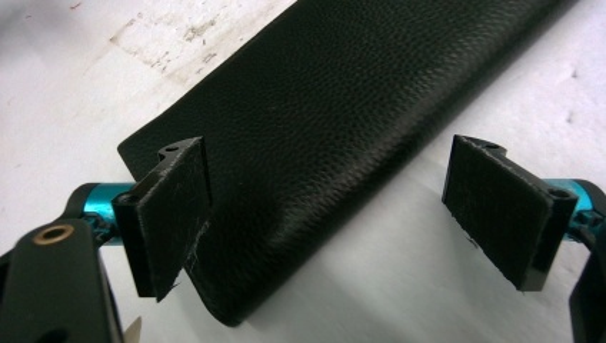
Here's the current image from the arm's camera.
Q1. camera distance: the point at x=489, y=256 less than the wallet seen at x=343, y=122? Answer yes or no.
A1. yes

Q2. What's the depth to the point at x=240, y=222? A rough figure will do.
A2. approx. 87 mm

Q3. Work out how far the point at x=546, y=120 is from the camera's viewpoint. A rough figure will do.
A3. approx. 103 mm

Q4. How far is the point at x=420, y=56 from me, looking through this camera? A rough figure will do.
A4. approx. 110 mm

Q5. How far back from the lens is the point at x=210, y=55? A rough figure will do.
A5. approx. 176 mm

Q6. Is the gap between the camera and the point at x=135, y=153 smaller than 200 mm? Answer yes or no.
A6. yes

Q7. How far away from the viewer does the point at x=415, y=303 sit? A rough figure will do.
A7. approx. 90 mm

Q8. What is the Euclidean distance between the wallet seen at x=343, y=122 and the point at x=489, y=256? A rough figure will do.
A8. approx. 58 mm

